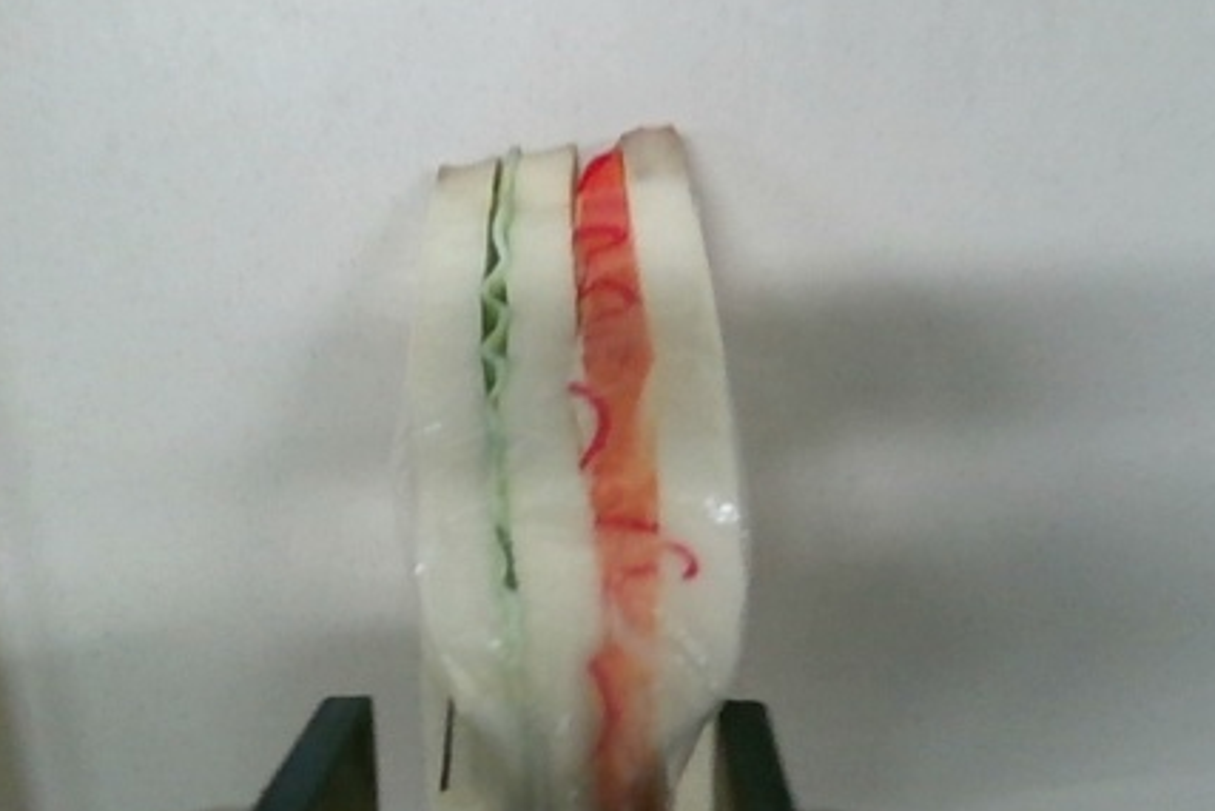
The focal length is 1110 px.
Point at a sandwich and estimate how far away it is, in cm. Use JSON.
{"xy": [567, 553], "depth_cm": 15.1}
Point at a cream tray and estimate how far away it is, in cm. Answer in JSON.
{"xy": [1193, 126], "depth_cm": 20.9}
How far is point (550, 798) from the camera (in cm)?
14.5
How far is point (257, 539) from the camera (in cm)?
22.6
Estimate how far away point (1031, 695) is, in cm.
23.4
